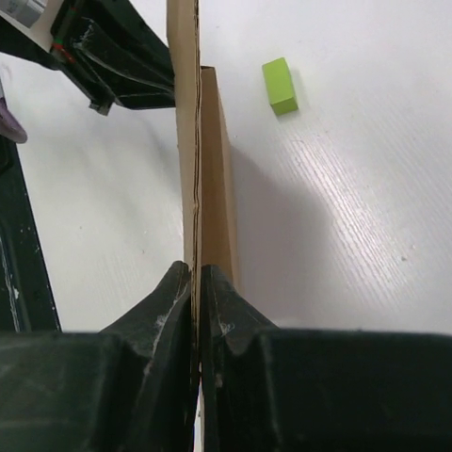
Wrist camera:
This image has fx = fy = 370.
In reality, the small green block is 25 mm wide.
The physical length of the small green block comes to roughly 56 mm.
